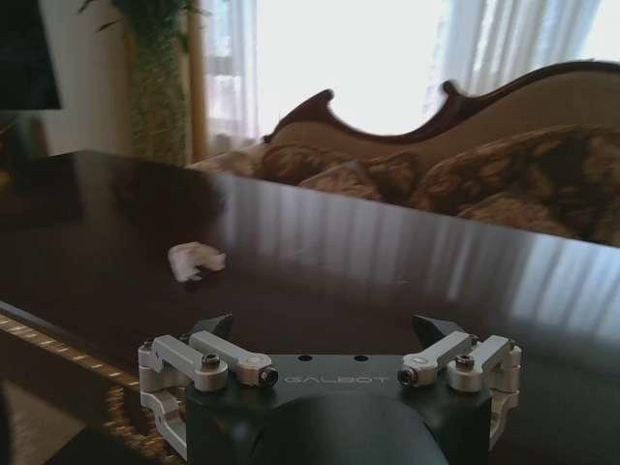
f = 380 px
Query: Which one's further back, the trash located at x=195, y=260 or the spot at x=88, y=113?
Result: The spot at x=88, y=113.
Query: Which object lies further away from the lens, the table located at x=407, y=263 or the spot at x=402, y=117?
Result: The spot at x=402, y=117.
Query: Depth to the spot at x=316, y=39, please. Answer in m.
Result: ~2.28 metres.
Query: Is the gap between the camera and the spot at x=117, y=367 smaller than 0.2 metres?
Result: No.
